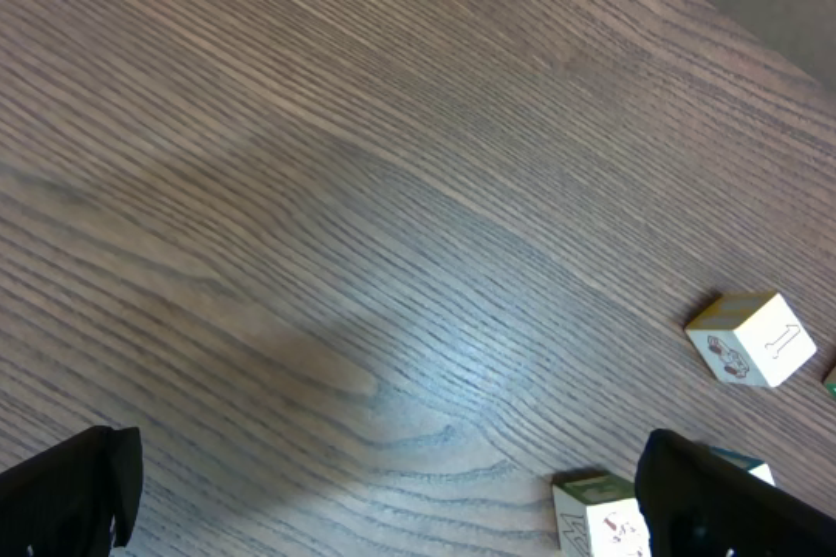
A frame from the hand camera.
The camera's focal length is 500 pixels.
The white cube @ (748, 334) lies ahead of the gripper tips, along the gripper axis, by 11.0 cm.
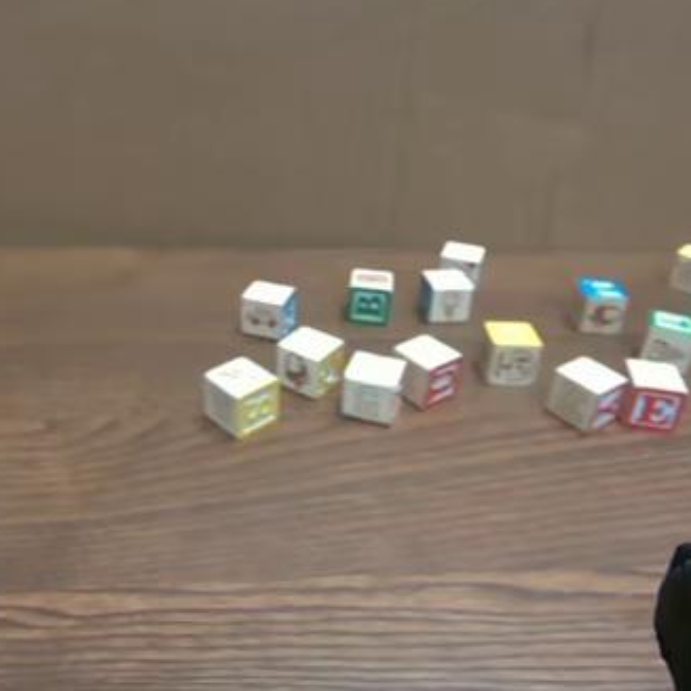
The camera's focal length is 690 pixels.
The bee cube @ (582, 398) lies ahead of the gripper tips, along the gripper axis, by 27.1 cm.
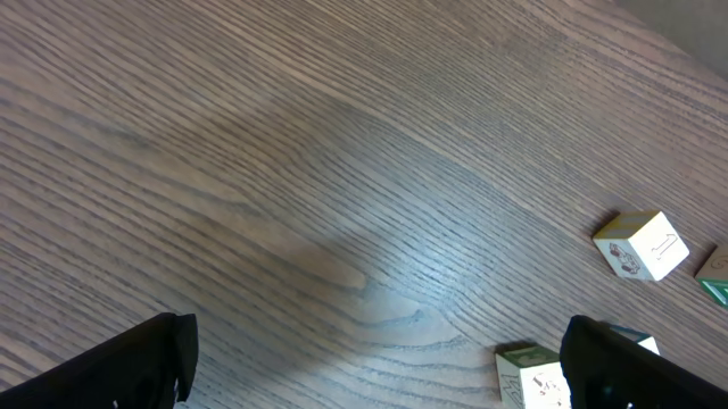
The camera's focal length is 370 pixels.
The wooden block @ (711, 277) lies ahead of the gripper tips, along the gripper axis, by 12.4 cm.
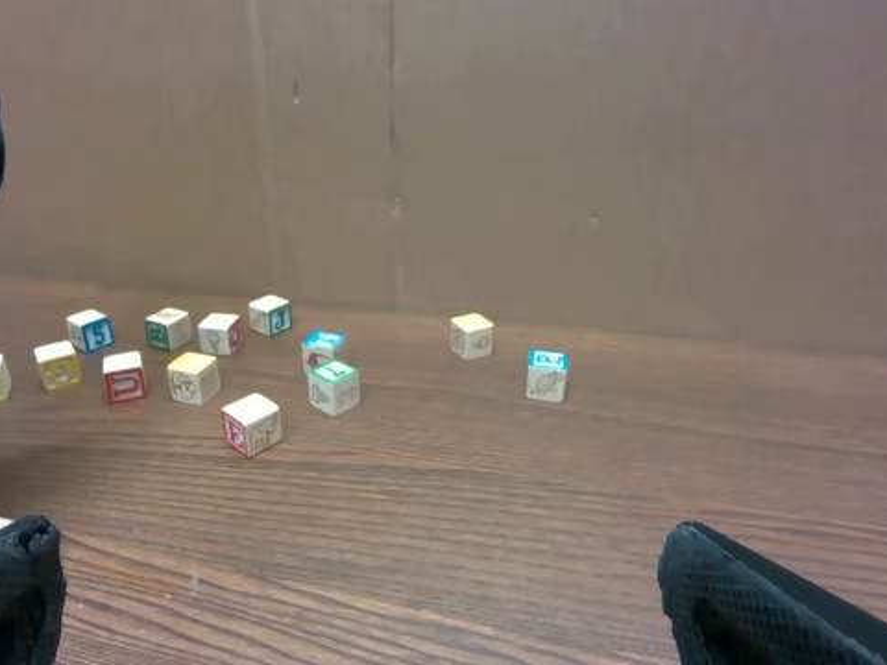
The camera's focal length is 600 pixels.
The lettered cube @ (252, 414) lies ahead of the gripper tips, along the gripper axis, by 28.6 cm.
